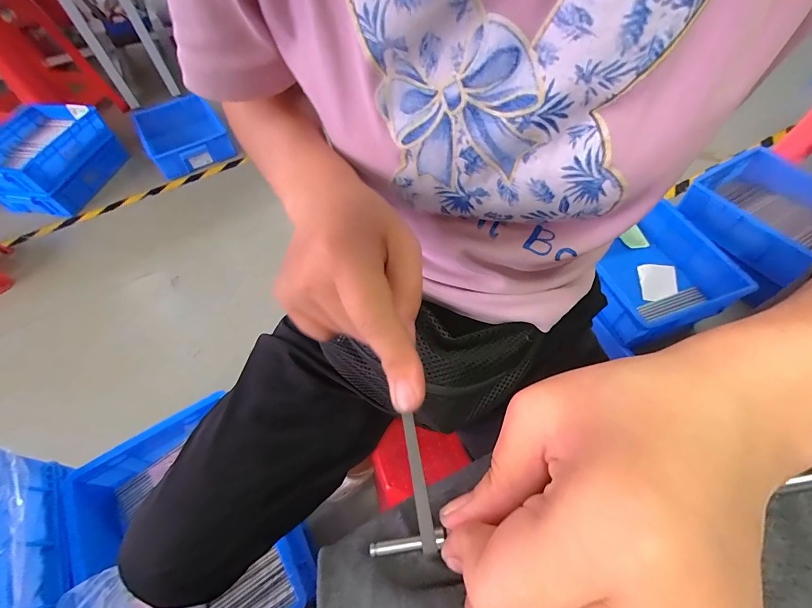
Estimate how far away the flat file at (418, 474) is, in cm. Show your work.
Endpoints: (405, 413), (431, 554)
Actual span ~ 5.6 cm
Span in pixels = sqrt((431 - 405)**2 + (554 - 413)**2) = 143 px
Focal length ~ 360 px
Depth = focal length * actual span / span in pixels = 360 * 5.6 / 143 = 14.1 cm
